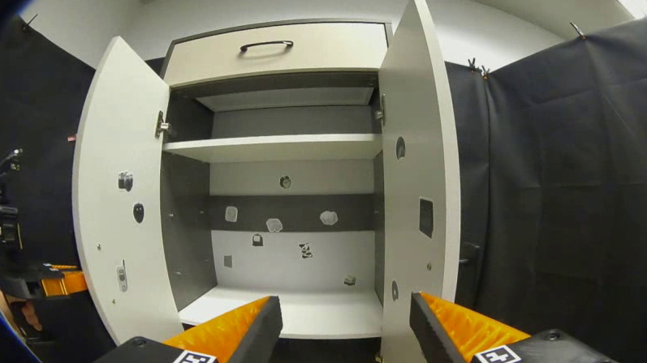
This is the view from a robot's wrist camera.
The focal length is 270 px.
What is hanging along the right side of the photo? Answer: A dark curtain or sheet
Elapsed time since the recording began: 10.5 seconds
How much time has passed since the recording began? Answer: 10.5 seconds have passed since the recording began.
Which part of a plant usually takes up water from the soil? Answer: The roots
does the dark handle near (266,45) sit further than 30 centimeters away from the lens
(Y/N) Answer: Y
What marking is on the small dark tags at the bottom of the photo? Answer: They have a white plus or cross marking on them.
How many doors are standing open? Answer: Two doors
